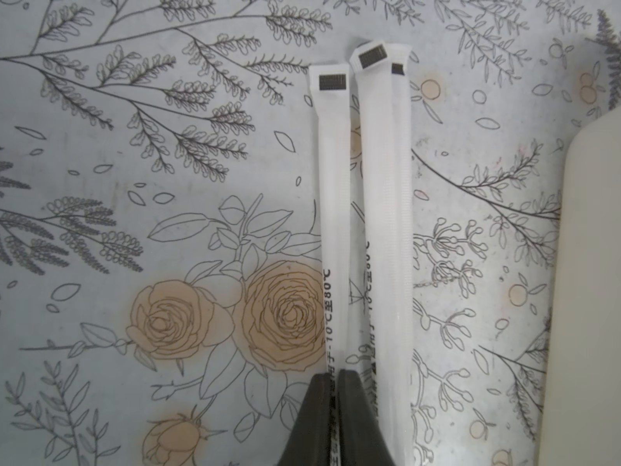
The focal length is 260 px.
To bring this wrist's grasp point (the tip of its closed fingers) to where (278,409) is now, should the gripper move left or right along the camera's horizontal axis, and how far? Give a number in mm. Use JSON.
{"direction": "left", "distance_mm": 19}

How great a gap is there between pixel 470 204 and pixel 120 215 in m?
0.13

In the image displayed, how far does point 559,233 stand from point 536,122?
47 millimetres

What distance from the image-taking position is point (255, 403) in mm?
96

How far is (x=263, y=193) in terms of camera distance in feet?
0.33

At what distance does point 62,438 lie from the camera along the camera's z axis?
0.302ft

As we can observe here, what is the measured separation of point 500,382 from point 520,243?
0.06 meters

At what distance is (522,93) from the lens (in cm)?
10.8

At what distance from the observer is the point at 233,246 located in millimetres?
98

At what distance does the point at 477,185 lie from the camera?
106mm

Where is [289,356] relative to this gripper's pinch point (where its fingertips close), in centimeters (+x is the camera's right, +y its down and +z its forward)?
(-1.5, -0.8, 0.3)

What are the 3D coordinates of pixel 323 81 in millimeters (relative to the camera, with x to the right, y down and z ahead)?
(5, -54, 101)

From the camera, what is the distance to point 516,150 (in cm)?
10.7

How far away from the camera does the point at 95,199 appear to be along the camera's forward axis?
9.5 cm

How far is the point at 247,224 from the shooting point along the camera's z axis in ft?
0.32

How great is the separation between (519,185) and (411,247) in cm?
5.7

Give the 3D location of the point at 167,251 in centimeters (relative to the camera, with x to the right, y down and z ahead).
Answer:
(-5.0, 0.6, 9.6)

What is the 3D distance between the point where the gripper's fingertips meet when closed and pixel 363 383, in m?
0.01

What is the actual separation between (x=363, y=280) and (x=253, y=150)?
0.06 metres

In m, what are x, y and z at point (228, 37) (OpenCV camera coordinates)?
(-0.030, -0.068, 0.100)

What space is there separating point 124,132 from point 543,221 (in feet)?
0.56

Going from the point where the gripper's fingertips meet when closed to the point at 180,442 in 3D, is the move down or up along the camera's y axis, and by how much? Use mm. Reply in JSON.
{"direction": "down", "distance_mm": 17}
